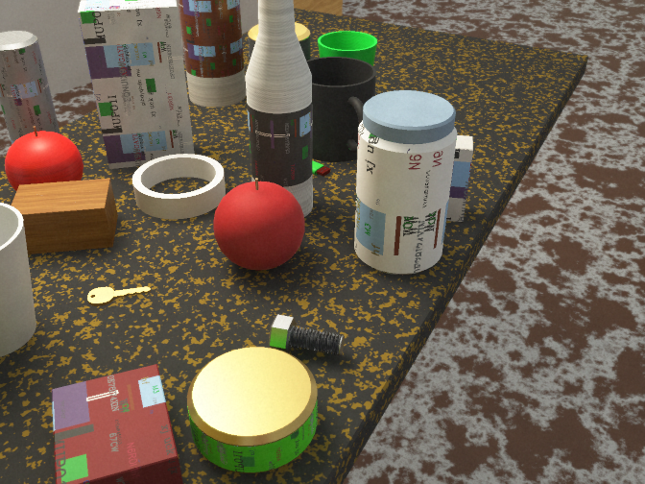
Can you tell how far the can near [21, 83] is from the camera? (in centimeters)
Roughly 71.2 cm.

What's the z-distance of the block near [67, 215] from the camera? (in centimeters)
Roughly 60.7 cm.

What's the distance from my viewpoint to the point at [4, 145]? (in centimeters)
It's roughly 267.6 cm from the lens.

Depth of the mug near [339, 105] from the viewer? (in centimeters)
I'd estimate 72.9 cm.

What's the distance between the block near [67, 215] and the mug near [339, 105]? (in centimeters)
Just about 30.0 cm.

